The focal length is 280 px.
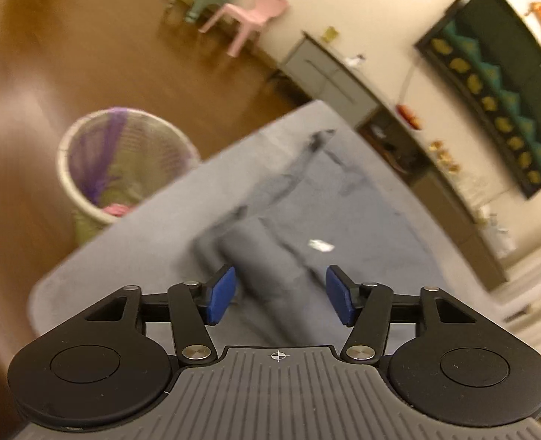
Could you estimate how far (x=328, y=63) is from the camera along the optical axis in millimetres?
1481

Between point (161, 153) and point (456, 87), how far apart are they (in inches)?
72.51

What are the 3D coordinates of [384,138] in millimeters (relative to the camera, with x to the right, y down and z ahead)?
(782, -555, 1718)

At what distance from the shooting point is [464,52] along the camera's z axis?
1.205 m

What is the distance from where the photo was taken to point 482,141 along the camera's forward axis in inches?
60.07

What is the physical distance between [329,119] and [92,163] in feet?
1.757

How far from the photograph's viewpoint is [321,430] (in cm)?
4.1

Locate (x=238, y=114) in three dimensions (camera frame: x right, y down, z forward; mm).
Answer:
(-163, -524, 1303)

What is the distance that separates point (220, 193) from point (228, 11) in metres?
1.948

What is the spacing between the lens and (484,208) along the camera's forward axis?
1.686m

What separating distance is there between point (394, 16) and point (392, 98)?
0.626m

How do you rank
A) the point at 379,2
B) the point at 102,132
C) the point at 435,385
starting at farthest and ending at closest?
the point at 379,2
the point at 102,132
the point at 435,385

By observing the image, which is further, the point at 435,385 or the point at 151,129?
the point at 151,129

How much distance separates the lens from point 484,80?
123.1cm

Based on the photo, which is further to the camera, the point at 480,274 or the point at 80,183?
the point at 480,274

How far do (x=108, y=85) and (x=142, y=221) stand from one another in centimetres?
103.1

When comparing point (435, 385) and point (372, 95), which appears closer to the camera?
point (435, 385)

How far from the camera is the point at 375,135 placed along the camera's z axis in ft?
5.547

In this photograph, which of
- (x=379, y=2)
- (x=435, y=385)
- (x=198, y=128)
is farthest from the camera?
(x=379, y=2)

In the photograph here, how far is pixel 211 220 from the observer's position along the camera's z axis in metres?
0.254

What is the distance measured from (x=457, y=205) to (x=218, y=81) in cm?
168.1

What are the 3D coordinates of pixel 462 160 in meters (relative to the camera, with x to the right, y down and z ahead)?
(1.444, -0.432, 1.679)

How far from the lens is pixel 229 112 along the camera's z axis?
1260 mm
